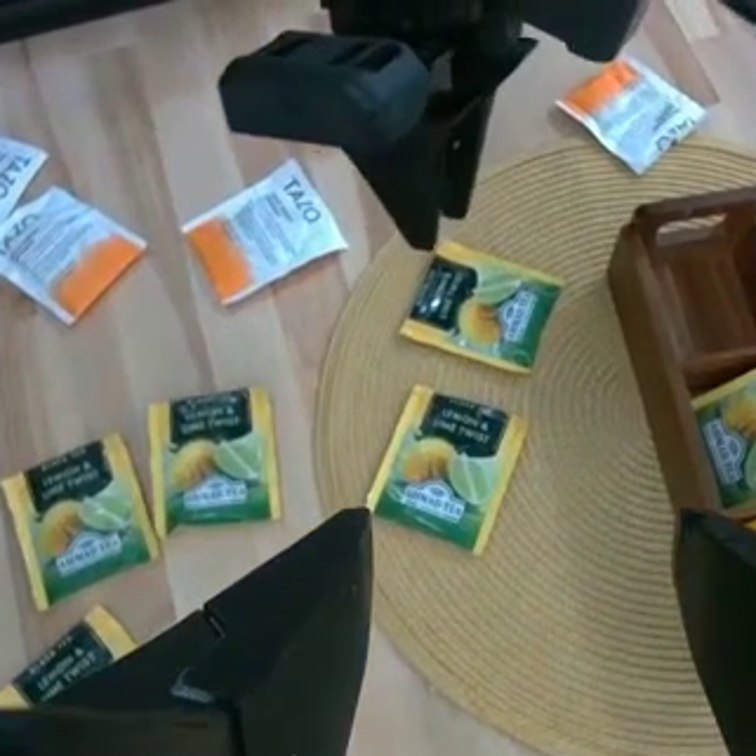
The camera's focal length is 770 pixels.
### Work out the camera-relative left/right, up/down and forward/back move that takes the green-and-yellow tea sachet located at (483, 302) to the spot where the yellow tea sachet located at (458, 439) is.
0.6 inches to the left, then 3.0 inches down, then 1.1 inches back

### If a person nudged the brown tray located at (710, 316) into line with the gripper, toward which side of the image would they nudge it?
left

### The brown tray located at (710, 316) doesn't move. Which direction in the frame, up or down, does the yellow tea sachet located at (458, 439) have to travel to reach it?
up

